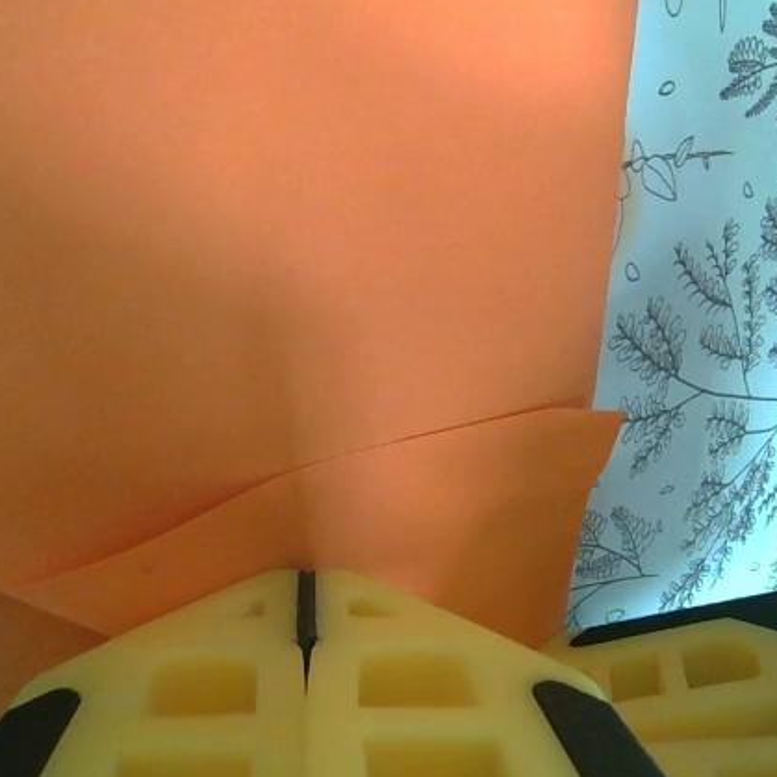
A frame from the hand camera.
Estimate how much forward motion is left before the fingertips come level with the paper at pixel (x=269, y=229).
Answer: about 0.9 cm
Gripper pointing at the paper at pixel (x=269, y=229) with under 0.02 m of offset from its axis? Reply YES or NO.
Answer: NO
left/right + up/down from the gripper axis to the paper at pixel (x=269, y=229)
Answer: left by 0.4 cm, up by 4.8 cm
